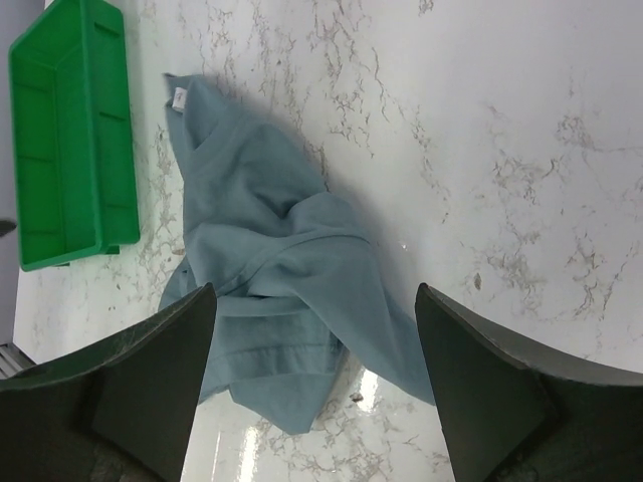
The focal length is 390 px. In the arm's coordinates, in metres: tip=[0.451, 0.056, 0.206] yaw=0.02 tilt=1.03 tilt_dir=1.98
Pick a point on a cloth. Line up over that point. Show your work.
Cloth: pixel (282, 248)
Going straight down, the gripper lands at: (445, 279)
Error right in the image ≈ -0.105 m
Error up in the image ≈ 0.024 m
Image right, in the arm's axes = (cos(yaw), sin(yaw)) = (cos(0.02), sin(0.02)) = (1.000, 0.020)
Image up, in the arm's axes = (-sin(yaw), cos(yaw)) = (-0.020, 1.000)
Move = error right × image right + error up × image up = -0.105 × (1.000, 0.020) + 0.024 × (-0.020, 1.000) = (-0.105, 0.022) m
New position = tip + move = (0.451, 0.056) + (-0.105, 0.022) = (0.346, 0.078) m
Length of the move = √((-0.105)² + 0.022²) = 0.107 m
Already lined up (within 0.02 m)? 0.107 ≥ 0.02, so no
